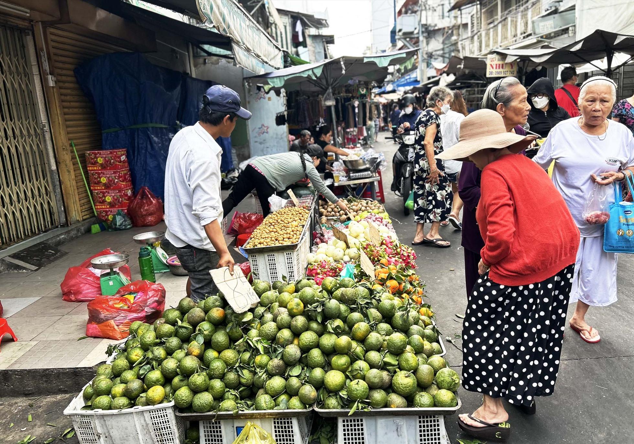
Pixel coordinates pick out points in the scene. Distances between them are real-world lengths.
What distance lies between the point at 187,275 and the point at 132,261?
1.11m

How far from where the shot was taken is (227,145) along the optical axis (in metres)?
11.8

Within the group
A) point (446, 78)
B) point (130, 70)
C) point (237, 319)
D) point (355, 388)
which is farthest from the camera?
point (446, 78)

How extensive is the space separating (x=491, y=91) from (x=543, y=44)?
13630mm

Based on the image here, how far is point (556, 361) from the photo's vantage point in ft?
8.50

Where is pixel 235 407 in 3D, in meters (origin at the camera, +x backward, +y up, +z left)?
(-2.33, -0.99, 0.44)

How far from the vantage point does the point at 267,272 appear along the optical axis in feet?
13.8

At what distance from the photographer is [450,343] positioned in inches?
153

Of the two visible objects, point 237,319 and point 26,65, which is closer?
point 237,319

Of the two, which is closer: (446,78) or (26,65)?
(26,65)

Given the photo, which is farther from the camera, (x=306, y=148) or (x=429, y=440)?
(x=306, y=148)

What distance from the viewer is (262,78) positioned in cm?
994

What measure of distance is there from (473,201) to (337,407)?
5.54 feet

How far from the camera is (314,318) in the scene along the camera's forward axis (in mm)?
2691

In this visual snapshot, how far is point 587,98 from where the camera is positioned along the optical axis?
10.8 feet

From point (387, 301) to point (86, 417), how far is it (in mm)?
1891

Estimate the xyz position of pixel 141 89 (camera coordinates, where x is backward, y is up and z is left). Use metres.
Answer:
(-7.90, 2.41, 3.19)

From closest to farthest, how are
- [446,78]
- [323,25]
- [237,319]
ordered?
[237,319]
[446,78]
[323,25]

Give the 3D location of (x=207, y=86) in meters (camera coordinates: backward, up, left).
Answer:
(-10.73, 3.34, 2.70)

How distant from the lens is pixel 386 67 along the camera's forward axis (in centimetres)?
1198

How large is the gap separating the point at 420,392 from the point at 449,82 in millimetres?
20647

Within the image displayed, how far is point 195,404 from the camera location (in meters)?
2.34

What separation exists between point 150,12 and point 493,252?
760 centimetres
